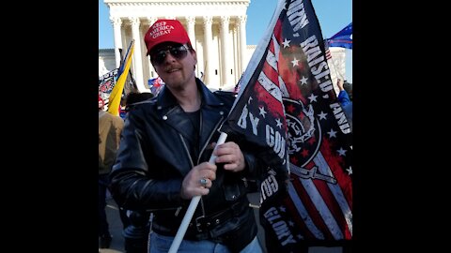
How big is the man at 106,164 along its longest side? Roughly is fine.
Looks like 1.4 m.
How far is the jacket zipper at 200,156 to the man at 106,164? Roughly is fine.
Roughly 2.5 m in a straight line.
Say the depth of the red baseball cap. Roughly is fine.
Depth: 1.6 m.
